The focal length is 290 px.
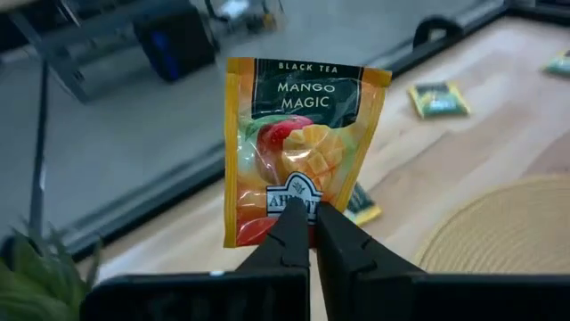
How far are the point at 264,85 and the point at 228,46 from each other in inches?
111.20

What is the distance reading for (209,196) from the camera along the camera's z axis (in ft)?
1.16

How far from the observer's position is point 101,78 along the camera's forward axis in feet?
8.83

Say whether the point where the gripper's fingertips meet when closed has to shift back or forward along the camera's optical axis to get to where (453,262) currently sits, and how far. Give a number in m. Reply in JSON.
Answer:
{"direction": "forward", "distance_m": 0.140}

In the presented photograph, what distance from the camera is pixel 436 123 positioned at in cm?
36.8

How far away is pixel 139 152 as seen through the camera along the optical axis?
1851 mm

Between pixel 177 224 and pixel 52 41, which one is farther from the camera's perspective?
pixel 52 41

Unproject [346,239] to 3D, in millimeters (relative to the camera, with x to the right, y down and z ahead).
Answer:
(15, 20, 74)

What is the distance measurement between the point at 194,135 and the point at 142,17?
3.428 ft

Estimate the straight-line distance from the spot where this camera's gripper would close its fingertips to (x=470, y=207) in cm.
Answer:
24.3

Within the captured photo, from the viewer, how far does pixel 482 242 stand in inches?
10.10

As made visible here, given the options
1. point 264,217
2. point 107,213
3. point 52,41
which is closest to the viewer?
point 264,217

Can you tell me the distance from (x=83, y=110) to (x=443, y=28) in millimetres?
2739

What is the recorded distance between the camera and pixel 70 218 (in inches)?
61.55

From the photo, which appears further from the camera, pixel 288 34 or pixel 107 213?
pixel 288 34

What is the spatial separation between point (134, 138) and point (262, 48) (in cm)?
131.3

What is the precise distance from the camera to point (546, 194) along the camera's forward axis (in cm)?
27.5

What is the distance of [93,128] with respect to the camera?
215.0 centimetres

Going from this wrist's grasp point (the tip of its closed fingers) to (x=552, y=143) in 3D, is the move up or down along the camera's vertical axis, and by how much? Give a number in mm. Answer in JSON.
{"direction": "up", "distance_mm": 41}

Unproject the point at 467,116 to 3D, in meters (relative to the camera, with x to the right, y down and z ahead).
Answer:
(0.230, -0.060, 0.367)

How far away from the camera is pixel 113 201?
1.59 meters

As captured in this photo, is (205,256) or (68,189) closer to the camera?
(205,256)

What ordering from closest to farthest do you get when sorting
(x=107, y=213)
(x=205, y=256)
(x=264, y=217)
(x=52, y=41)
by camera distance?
1. (x=264, y=217)
2. (x=205, y=256)
3. (x=107, y=213)
4. (x=52, y=41)

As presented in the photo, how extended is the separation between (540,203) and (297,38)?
2.57 metres

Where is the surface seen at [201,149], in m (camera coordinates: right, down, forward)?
(-0.525, -0.084, 1.765)

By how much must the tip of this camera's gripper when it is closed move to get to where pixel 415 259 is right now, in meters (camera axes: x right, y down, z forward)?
(0.105, 0.067, 0.148)

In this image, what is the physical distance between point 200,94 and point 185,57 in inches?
15.73
